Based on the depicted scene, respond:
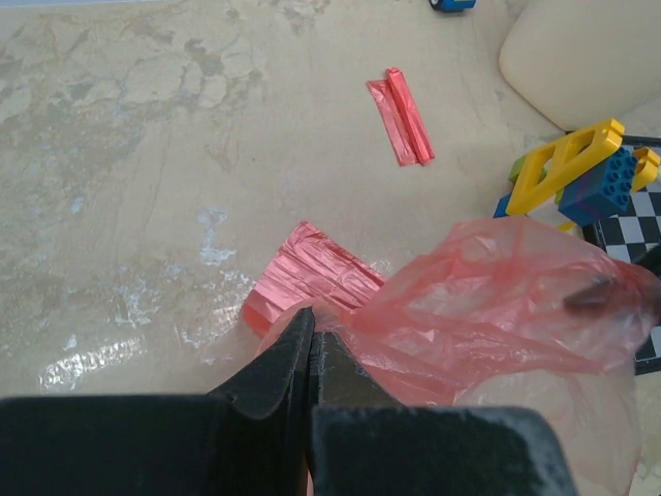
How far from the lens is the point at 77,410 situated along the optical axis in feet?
0.108

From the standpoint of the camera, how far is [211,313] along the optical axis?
1.192 ft

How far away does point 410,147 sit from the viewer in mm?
474

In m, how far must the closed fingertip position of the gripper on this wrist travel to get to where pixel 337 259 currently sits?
0.265

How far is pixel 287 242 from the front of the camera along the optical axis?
0.401 metres

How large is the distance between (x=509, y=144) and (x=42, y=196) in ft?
1.714

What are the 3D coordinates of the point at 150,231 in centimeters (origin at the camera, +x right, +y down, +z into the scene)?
(-17.0, -1.8, 36.4)

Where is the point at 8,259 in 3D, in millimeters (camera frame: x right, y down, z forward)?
(-269, 7, 326)

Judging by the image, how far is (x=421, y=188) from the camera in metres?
0.466

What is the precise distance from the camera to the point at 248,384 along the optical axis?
0.261 ft

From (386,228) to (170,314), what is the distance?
232mm

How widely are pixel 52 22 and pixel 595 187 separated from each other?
539 mm

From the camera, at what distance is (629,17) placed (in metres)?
0.406

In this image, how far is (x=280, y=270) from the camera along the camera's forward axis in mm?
392

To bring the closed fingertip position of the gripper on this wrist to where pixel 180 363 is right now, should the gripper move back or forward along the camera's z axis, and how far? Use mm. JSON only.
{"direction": "forward", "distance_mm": 197}

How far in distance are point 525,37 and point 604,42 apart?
0.096 meters

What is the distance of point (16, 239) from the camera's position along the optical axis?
0.331 meters

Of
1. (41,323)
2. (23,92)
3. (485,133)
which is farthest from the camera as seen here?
(485,133)

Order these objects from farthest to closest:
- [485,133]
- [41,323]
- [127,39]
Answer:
1. [485,133]
2. [127,39]
3. [41,323]

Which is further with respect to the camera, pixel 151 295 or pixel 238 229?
pixel 238 229

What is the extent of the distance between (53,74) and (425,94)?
1.310 ft

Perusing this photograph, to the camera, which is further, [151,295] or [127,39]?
[127,39]

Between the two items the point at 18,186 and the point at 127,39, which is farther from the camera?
the point at 127,39

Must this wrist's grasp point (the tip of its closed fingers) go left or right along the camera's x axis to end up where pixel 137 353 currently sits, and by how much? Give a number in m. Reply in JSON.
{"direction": "left", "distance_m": 0.160}

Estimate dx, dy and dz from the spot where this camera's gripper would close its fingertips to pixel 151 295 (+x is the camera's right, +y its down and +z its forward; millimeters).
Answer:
(-155, 14, 204)

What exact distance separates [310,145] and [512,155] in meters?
0.272

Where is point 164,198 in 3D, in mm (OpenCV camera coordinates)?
(-162, -49, 376)
